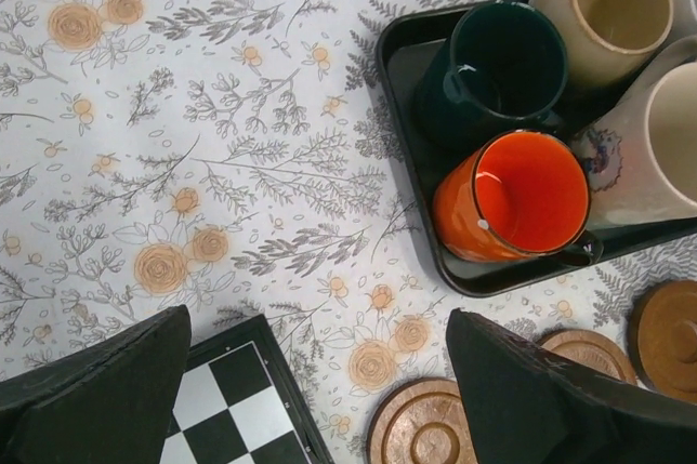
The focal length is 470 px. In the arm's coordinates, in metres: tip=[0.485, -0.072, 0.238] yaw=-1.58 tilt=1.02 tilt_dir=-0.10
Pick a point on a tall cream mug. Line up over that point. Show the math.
Tall cream mug: at (675, 154)
Spot straight below the gripper: (278, 327)
Error right in the image ≈ 0.266 m
Error up in the image ≈ 0.120 m
Image right, in the arm's axes = (cos(yaw), sin(yaw)) = (cos(-1.58), sin(-1.58)) = (-0.009, -1.000)
Image up, in the arm's axes = (-sin(yaw), cos(yaw)) = (1.000, -0.009)
Move = error right × image right + error up × image up = 0.266 × (-0.009, -1.000) + 0.120 × (1.000, -0.009) = (0.118, -0.267) m
New position = tip + move = (0.485, -0.072) + (0.118, -0.267) = (0.603, -0.339) m
Distance to move = √(0.118² + (-0.267)²) = 0.292 m
Lined up before moving (within 0.02 m)? 0.292 ≥ 0.02, so no
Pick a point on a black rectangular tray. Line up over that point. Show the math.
Black rectangular tray: at (413, 35)
Spot straight below the gripper: (278, 327)
Error right in the image ≈ 0.109 m
Error up in the image ≈ 0.249 m
Image right, in the arm's axes = (cos(yaw), sin(yaw)) = (cos(-1.58), sin(-1.58)) = (-0.009, -1.000)
Image up, in the arm's axes = (-sin(yaw), cos(yaw)) = (1.000, -0.009)
Move = error right × image right + error up × image up = 0.109 × (-0.009, -1.000) + 0.249 × (1.000, -0.009) = (0.248, -0.111) m
New position = tip + move = (0.485, -0.072) + (0.248, -0.111) = (0.733, -0.183) m
Distance to move = √(0.248² + (-0.111)²) = 0.272 m
Lined up before moving (within 0.02 m)? 0.272 ≥ 0.02, so no
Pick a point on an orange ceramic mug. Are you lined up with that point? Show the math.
Orange ceramic mug: at (513, 197)
Spot straight below the gripper: (278, 327)
Error right in the image ≈ 0.193 m
Error up in the image ≈ 0.110 m
Image right, in the arm's axes = (cos(yaw), sin(yaw)) = (cos(-1.58), sin(-1.58)) = (-0.009, -1.000)
Image up, in the arm's axes = (-sin(yaw), cos(yaw)) = (1.000, -0.009)
Move = error right × image right + error up × image up = 0.193 × (-0.009, -1.000) + 0.110 × (1.000, -0.009) = (0.108, -0.194) m
New position = tip + move = (0.485, -0.072) + (0.108, -0.194) = (0.593, -0.266) m
Distance to move = √(0.108² + (-0.194)²) = 0.222 m
Lined up (within 0.02 m)? 0.222 ≥ 0.02, so no
